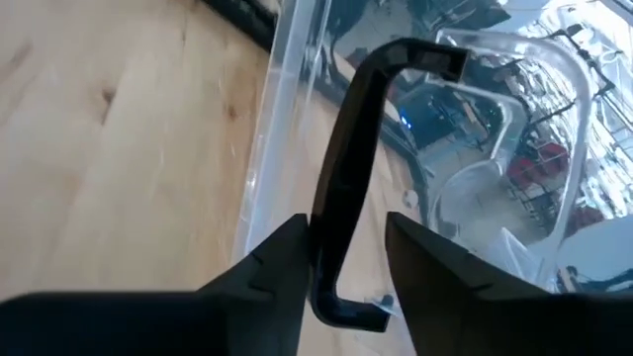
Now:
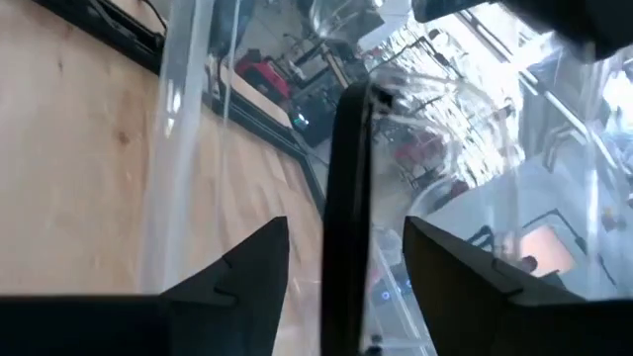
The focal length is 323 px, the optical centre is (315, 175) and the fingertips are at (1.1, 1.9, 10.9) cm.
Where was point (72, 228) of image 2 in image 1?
[168, 198]
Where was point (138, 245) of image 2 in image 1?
[232, 228]
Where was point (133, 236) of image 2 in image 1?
[230, 220]
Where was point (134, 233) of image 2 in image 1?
[231, 217]
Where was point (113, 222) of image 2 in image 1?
[212, 197]
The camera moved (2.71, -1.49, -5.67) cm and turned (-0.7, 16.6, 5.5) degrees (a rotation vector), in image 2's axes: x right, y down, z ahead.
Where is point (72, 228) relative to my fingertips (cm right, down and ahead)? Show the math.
Same point in image 1: (168, 198)
Lens distortion: small, but the parallax is too slight for a reliable depth
Depth by eye ≈ 25.5 cm
Right of the camera ≈ -19.5 cm
Down from the camera ≈ 4.3 cm
Offset = (right, down, depth) − fingertips = (-19.5, 4.3, 25.5) − (1.1, 1.9, 10.9) = (-20.6, 2.4, 14.6) cm
Would the fingertips close on that exact spot? no
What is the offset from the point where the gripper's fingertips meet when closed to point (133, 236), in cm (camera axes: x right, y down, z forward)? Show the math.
Same point in image 1: (230, 220)
Lens distortion: small
With the camera's turn undone = (230, 220) rotated by (0.7, -16.6, -5.5) degrees = (124, 235)
Disparity in x = 124 − 133 = -9 px, too small to triangulate
Depth by eye ≈ 29.7 cm
Right of the camera ≈ -17.0 cm
Down from the camera ≈ 5.7 cm
Offset = (right, down, depth) − fingertips = (-17.0, 5.7, 29.7) − (1.1, 1.9, 10.9) = (-18.1, 3.8, 18.8) cm
Would the fingertips close on that exact spot? no
